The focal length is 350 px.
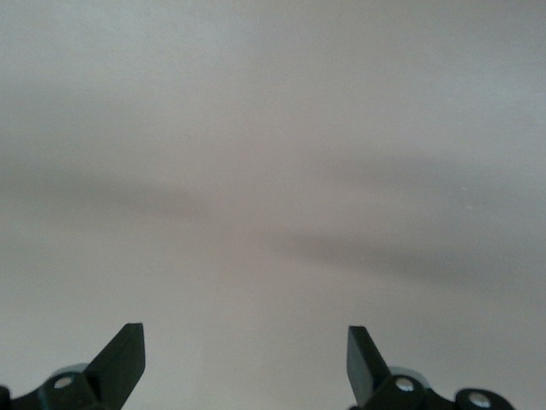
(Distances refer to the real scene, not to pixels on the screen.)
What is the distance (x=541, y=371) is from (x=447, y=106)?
0.36 m

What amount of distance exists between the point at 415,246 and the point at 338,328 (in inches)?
5.40

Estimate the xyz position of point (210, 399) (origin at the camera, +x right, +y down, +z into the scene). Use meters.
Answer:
(-0.087, 0.272, 0.477)

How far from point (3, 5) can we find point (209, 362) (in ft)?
1.49

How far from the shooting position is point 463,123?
1.116 ft

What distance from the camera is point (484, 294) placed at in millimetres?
398

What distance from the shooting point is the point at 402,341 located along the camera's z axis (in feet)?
1.40

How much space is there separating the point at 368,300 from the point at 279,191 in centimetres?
17.0

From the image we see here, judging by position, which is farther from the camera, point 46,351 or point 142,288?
point 46,351

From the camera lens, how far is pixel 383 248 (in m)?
0.39

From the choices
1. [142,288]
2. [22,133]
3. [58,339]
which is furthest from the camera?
[58,339]

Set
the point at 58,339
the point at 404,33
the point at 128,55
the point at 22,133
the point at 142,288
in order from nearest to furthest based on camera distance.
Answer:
the point at 404,33 → the point at 128,55 → the point at 22,133 → the point at 142,288 → the point at 58,339

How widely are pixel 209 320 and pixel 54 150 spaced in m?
0.27

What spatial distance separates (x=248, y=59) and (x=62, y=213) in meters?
0.28

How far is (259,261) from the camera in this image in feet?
1.32

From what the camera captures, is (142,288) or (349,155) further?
(142,288)

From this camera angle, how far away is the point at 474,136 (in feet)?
1.13

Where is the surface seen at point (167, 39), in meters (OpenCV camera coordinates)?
(-0.101, -0.159, 0.332)

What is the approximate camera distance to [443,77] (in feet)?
1.08

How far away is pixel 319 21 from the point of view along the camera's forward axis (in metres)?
0.32

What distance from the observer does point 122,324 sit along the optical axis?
44.5 centimetres

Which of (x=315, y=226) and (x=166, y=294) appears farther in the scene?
(x=166, y=294)

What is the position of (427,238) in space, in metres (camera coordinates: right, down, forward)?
(0.170, 0.037, 0.381)
